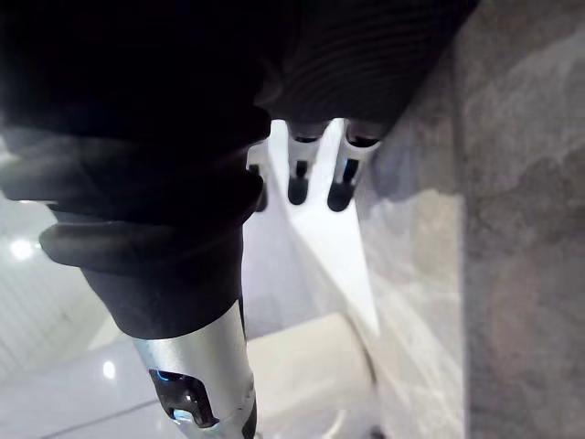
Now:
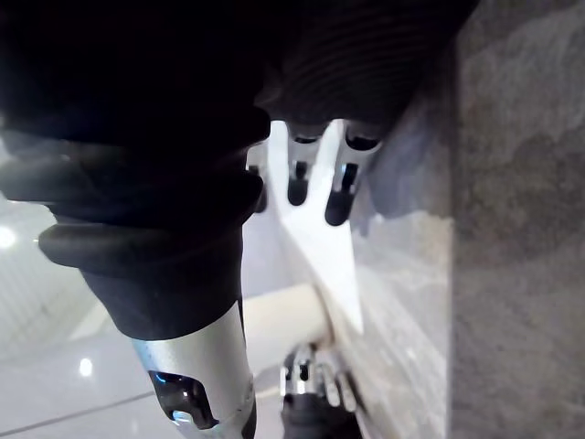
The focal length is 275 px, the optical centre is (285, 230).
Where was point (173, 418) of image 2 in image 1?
on the gripper
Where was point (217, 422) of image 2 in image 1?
on the gripper
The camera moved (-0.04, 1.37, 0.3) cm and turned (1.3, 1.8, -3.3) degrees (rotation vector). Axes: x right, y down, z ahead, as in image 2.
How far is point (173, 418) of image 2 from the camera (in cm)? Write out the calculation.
Match in image 1: it moves with the camera, so can't triangulate
Depth by eye ≈ 9.7 cm
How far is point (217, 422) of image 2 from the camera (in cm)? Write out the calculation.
Match in image 1: it moves with the camera, so can't triangulate
Depth by eye ≈ 10.2 cm
